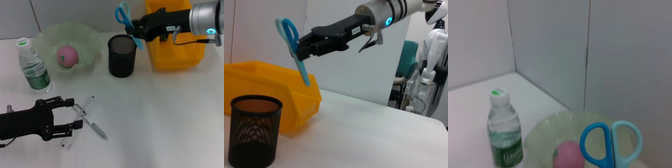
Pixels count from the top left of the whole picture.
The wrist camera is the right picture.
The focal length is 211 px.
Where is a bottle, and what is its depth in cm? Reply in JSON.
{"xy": [504, 134], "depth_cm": 37.8}
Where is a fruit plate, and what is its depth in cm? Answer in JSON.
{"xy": [539, 134], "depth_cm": 46.5}
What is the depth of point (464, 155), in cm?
47.7
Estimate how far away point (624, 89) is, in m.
0.441
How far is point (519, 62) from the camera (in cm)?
82.1
